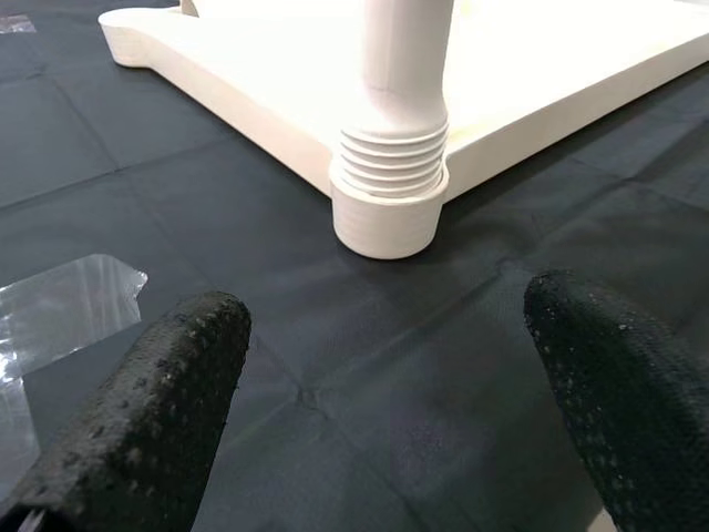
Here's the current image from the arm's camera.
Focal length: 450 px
How far are the surface at <489, 140> and the surface at <183, 99> from each other? In centimeters, please. A rough figure will do. Digits only.
27
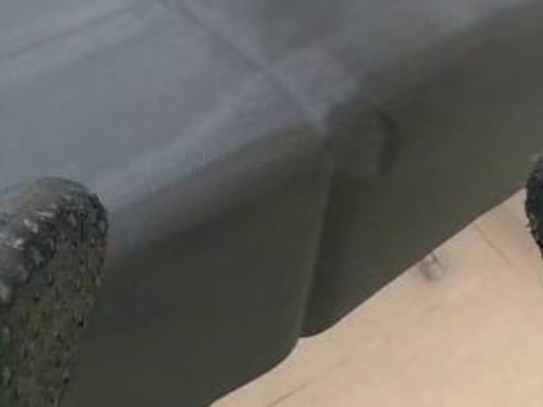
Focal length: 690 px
How far are the surface at <7, 248> and the surface at <146, 109> from each other? In centimeters, please. A rough figure will do. Digits only.
11
